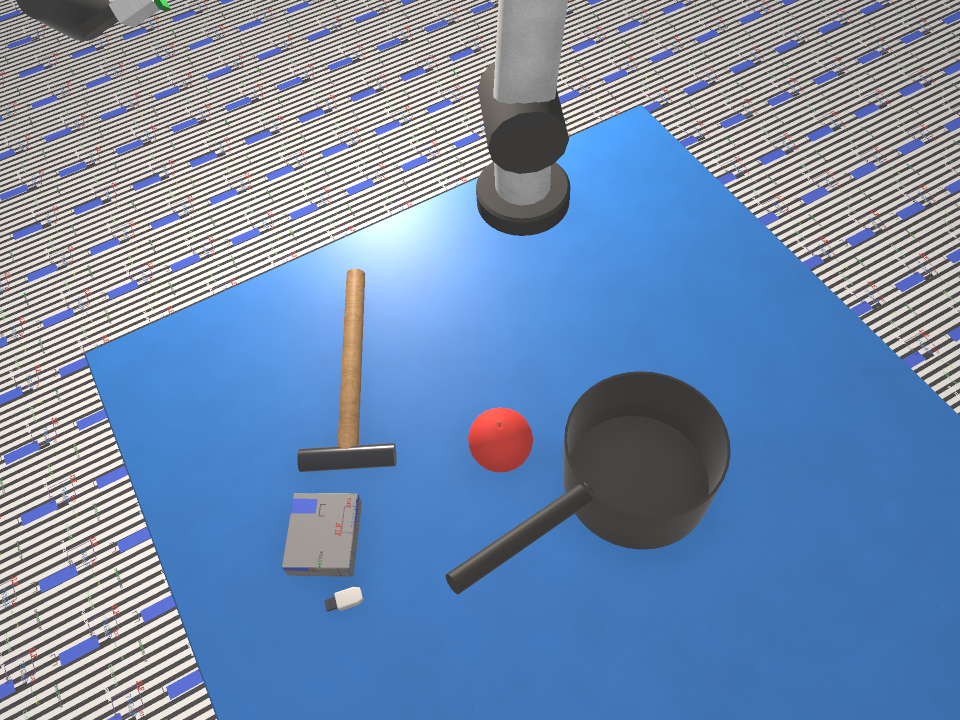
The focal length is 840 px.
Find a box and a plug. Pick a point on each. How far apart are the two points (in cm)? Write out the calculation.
Box: pixel (322, 534), depth ≈ 90.0 cm
Plug: pixel (344, 599), depth ≈ 88.0 cm
Gap in the image plane ≈ 6.9 cm
Depth gap = 90.0 − 88.0 = 2.0 cm
Distance = √(gap in the image plane² + depth gap²) = √(6.9² + 2.0²) = 7.2 cm
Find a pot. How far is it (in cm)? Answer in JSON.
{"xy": [629, 466], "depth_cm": 95.1}
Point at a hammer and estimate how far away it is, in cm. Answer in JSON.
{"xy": [349, 398], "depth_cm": 99.3}
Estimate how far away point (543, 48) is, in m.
0.925
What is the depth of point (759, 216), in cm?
201.9
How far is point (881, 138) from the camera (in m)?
2.138
